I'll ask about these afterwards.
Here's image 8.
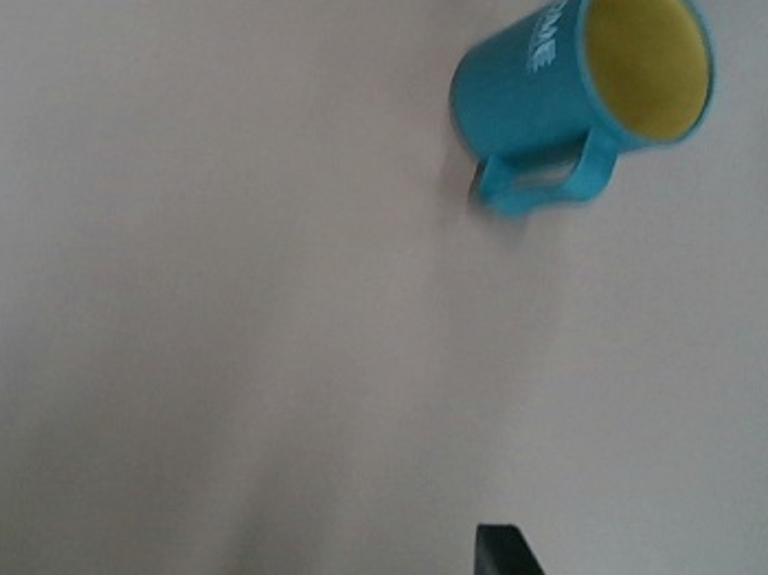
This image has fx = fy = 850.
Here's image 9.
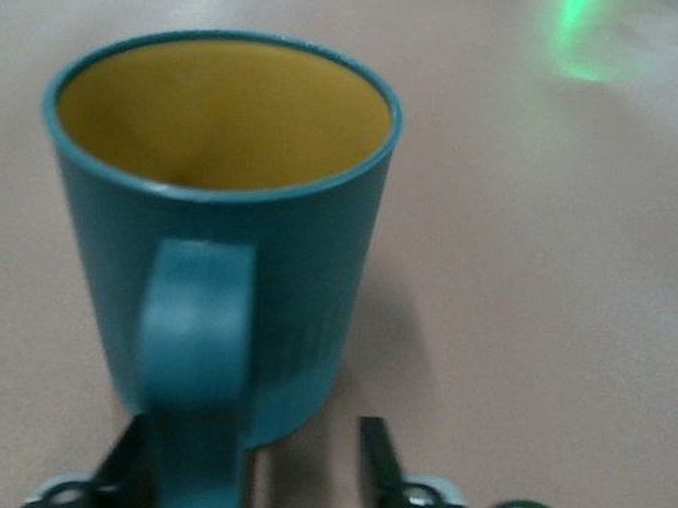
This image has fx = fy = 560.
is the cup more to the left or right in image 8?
right
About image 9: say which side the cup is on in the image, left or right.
left
